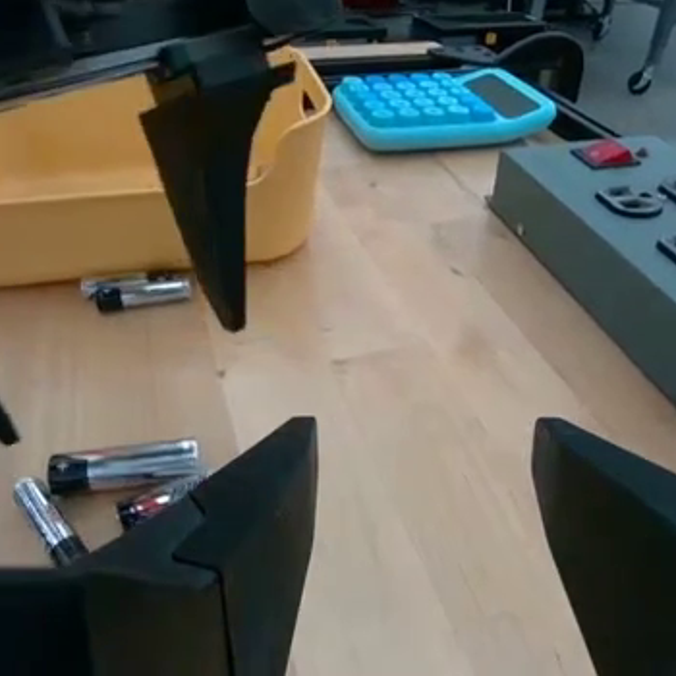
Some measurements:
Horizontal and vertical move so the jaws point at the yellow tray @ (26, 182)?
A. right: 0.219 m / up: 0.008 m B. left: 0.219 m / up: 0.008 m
B. left: 0.219 m / up: 0.008 m
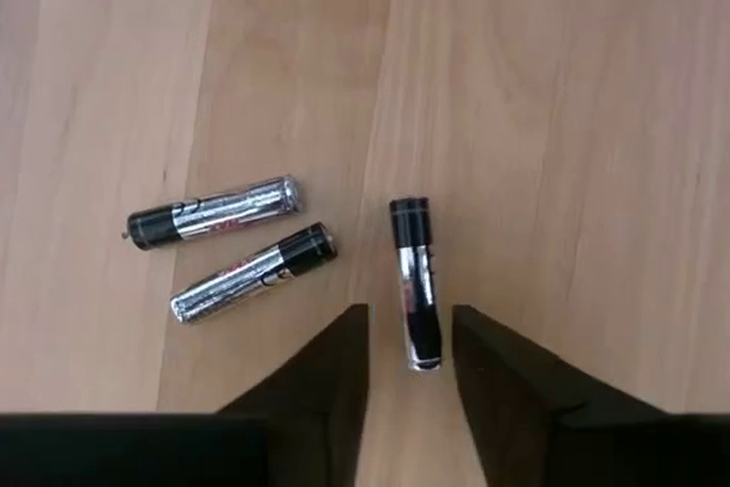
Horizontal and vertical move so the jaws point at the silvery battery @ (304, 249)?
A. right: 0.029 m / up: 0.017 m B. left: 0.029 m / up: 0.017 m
B. left: 0.029 m / up: 0.017 m
